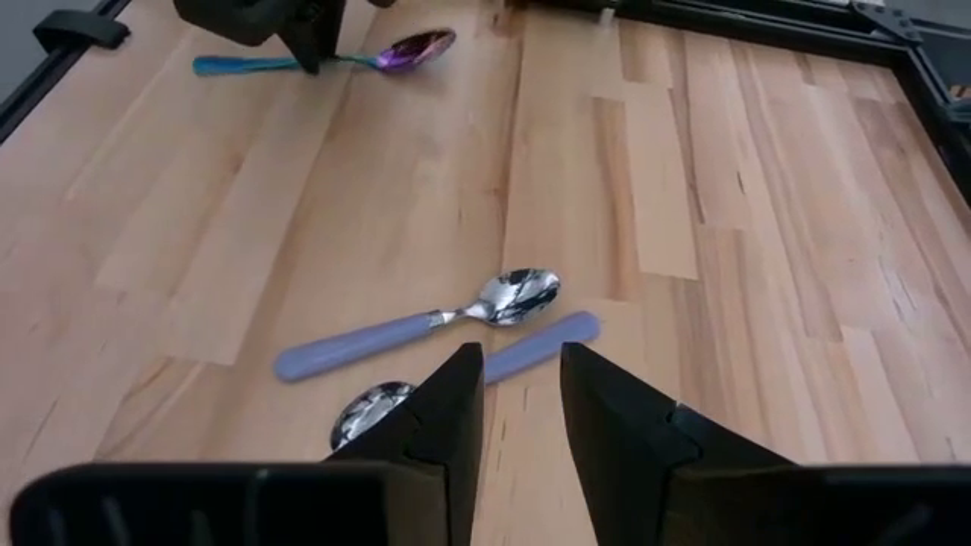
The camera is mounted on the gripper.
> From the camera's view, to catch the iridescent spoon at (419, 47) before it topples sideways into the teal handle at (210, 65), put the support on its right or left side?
left
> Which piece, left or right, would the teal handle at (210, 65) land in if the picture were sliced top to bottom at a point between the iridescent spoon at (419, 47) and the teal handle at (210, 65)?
left
